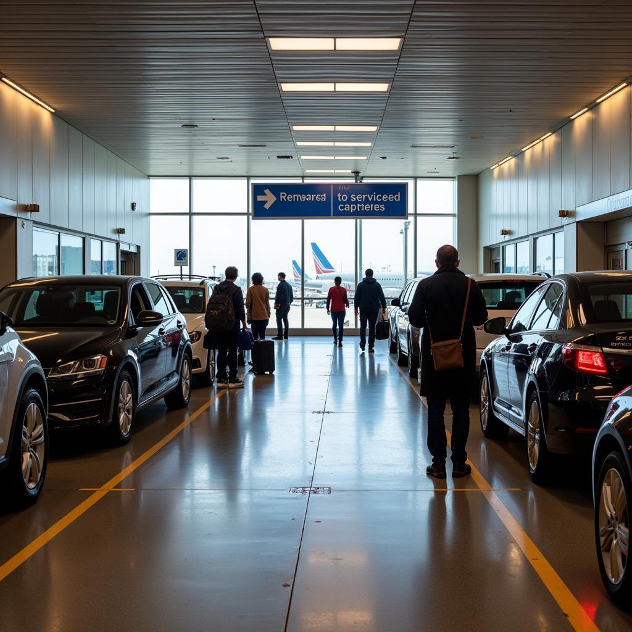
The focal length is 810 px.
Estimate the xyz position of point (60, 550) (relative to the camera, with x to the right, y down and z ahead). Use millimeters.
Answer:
(-1460, 1337, 4637)

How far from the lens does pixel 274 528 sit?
5062 millimetres

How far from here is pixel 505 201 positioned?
2278cm

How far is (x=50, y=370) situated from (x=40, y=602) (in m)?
3.60

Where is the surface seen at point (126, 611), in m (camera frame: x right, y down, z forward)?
(-0.87, 1.35, 3.72)

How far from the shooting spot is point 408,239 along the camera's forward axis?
2744cm

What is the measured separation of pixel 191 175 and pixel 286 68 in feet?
46.8

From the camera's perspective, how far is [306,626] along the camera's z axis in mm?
3541

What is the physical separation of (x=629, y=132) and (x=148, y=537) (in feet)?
38.5

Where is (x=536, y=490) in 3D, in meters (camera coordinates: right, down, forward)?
(1.65, 1.31, 6.08)

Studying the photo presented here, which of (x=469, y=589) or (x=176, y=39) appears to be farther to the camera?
(x=176, y=39)

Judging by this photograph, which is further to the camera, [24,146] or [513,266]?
[513,266]

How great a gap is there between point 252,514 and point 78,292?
412 centimetres

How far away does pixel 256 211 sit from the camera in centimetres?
2139

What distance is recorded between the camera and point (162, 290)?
1007cm

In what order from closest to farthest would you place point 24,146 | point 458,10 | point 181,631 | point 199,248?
point 181,631 < point 458,10 < point 24,146 < point 199,248

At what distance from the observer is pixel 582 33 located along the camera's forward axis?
444 inches

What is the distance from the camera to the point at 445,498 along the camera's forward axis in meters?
5.86

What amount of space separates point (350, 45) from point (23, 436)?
326 inches

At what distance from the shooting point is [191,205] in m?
27.0

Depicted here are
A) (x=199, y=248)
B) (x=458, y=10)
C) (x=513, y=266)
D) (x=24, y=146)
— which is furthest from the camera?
(x=199, y=248)

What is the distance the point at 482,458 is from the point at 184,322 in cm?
479

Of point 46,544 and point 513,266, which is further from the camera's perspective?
point 513,266
